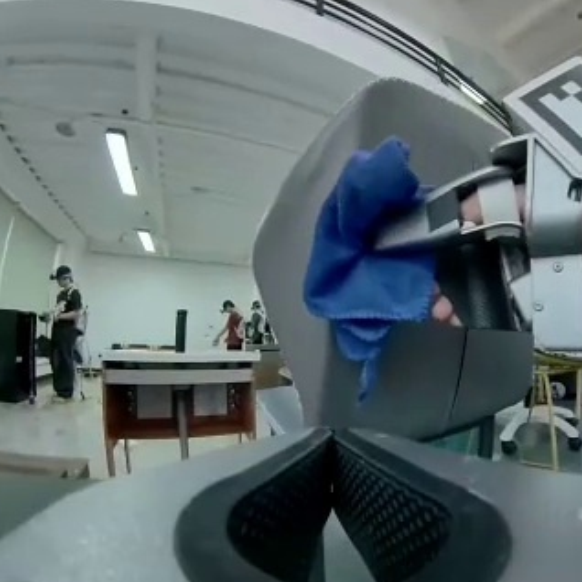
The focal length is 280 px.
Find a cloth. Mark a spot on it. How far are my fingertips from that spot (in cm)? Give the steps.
Where the fingertips would meet: at (344, 425), depth ≈ 11.0 cm
Cloth: at (365, 253), depth ≈ 19.5 cm
Ahead = object depth - fingertip depth = 19.5 - 11.0 = 8.5 cm
Right of the fingertips ≈ 2.0 cm
Down from the fingertips ≈ -8.5 cm
Total distance = sqrt(ahead^2 + right^2 + down^2) = sqrt(8.5^2 + 2.0^2 + (-8.5)^2) = 12.2 cm
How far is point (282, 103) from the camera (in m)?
2.21
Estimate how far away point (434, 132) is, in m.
0.26
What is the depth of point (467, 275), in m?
0.19
